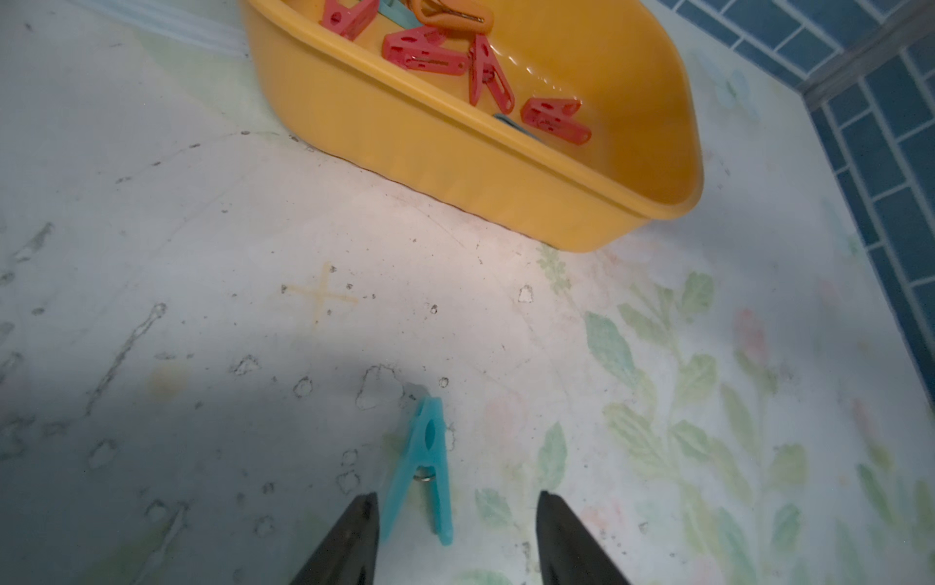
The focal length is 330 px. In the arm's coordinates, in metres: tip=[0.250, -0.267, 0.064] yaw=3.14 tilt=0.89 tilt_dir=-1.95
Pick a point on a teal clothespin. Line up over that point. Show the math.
Teal clothespin: pixel (426, 454)
Where the gripper would land: (413, 480)
Offset right in the picture: about 0.005 m
Offset up in the picture: about 0.009 m
Picture right, in the arm's axes = (cos(yaw), sin(yaw)) = (cos(3.14), sin(3.14)) = (-1.000, 0.002)
Picture up, in the arm's axes = (-sin(yaw), cos(yaw)) = (-0.002, -1.000)
Move = offset right * picture right + offset up * picture up = 0.005 * (-1.000, 0.002) + 0.009 * (-0.002, -1.000) = (-0.005, -0.009) m
New position = tip + move = (0.250, -0.267) + (-0.005, -0.009) = (0.245, -0.276) m
Distance to move = sqrt((-0.005)^2 + (-0.009)^2) = 0.010 m
Lined up already (within 0.02 m)? 0.010 < 0.02, so yes
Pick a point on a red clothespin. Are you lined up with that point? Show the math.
Red clothespin: pixel (547, 114)
Where the gripper would land: (413, 480)
Offset right in the picture: about 0.090 m
Offset up in the picture: about 0.218 m
Picture right, in the arm's axes = (cos(yaw), sin(yaw)) = (cos(3.14), sin(3.14)) = (-1.000, 0.002)
Picture up, in the arm's axes = (-sin(yaw), cos(yaw)) = (-0.002, -1.000)
Move = offset right * picture right + offset up * picture up = 0.090 * (-1.000, 0.002) + 0.218 * (-0.002, -1.000) = (-0.090, -0.218) m
New position = tip + move = (0.250, -0.267) + (-0.090, -0.218) = (0.160, -0.485) m
Distance to move = sqrt((-0.090)^2 + (-0.218)^2) = 0.236 m
Lined up (within 0.02 m)? 0.236 >= 0.02, so no
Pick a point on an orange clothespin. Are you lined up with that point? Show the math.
Orange clothespin: pixel (478, 19)
Where the gripper would land: (413, 480)
Offset right in the picture: about 0.032 m
Offset up in the picture: about 0.263 m
Picture right, in the arm's axes = (cos(yaw), sin(yaw)) = (cos(3.14), sin(3.14)) = (-1.000, 0.002)
Picture up, in the arm's axes = (-sin(yaw), cos(yaw)) = (-0.002, -1.000)
Move = offset right * picture right + offset up * picture up = 0.032 * (-1.000, 0.002) + 0.263 * (-0.002, -1.000) = (-0.033, -0.263) m
New position = tip + move = (0.250, -0.267) + (-0.033, -0.263) = (0.217, -0.530) m
Distance to move = sqrt((-0.033)^2 + (-0.263)^2) = 0.265 m
Lined up (within 0.02 m)? 0.265 >= 0.02, so no
